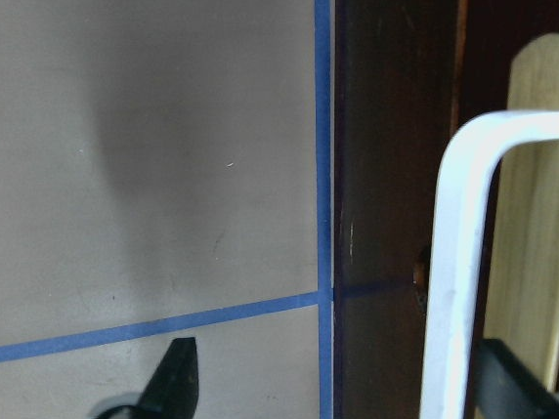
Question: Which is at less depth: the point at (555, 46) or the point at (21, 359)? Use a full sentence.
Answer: Comparing the point at (555, 46) and the point at (21, 359), the smaller distance from the camera belongs to the point at (555, 46).

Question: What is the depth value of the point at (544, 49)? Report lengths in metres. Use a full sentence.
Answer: The estimated depth of the point at (544, 49) from the camera is 0.123 m.

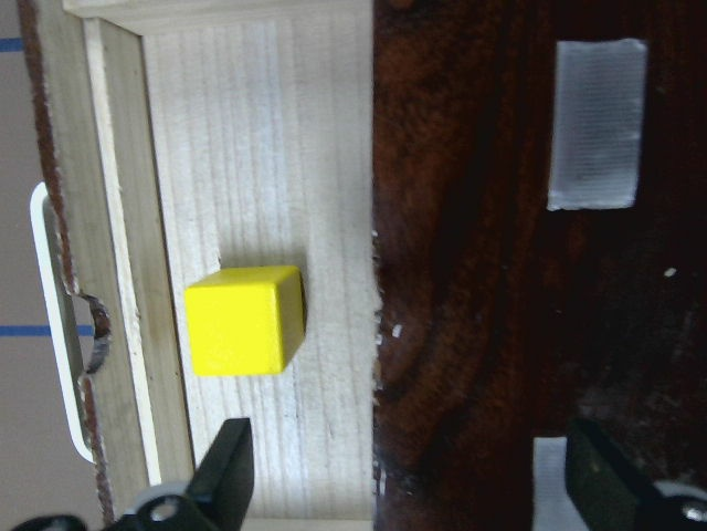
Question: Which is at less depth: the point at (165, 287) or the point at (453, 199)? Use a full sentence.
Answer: Comparing the point at (165, 287) and the point at (453, 199), the smaller distance from the camera belongs to the point at (453, 199).

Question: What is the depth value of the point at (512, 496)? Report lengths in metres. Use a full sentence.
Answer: The estimated depth of the point at (512, 496) from the camera is 0.224 m.

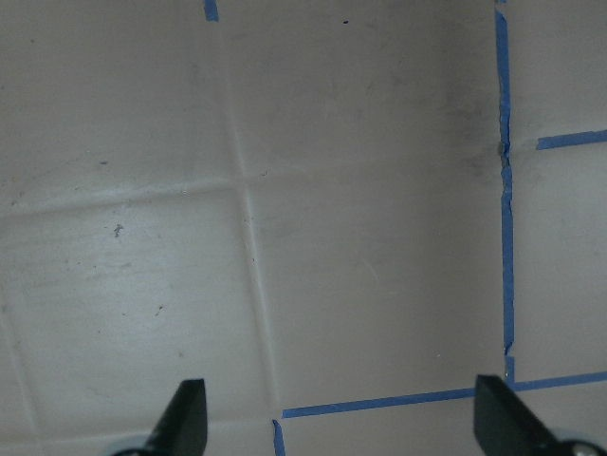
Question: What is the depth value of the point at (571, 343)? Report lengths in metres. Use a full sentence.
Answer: The estimated depth of the point at (571, 343) from the camera is 0.434 m.

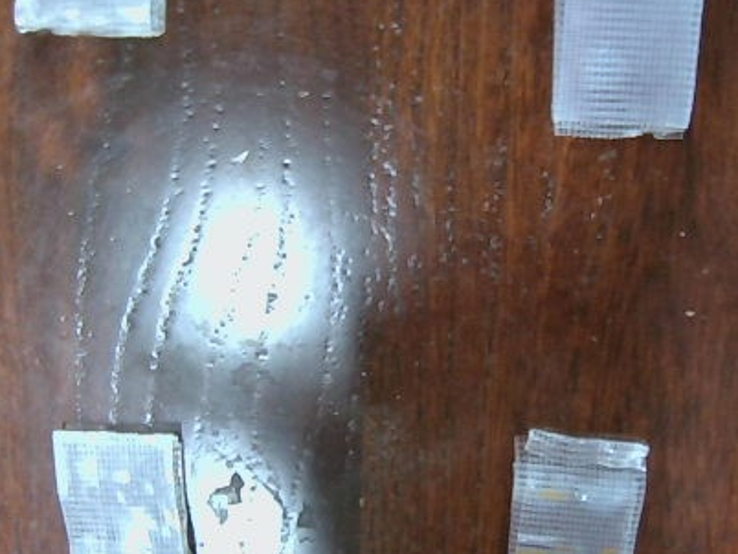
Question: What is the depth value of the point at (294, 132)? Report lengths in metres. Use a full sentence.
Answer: The estimated depth of the point at (294, 132) from the camera is 0.204 m.

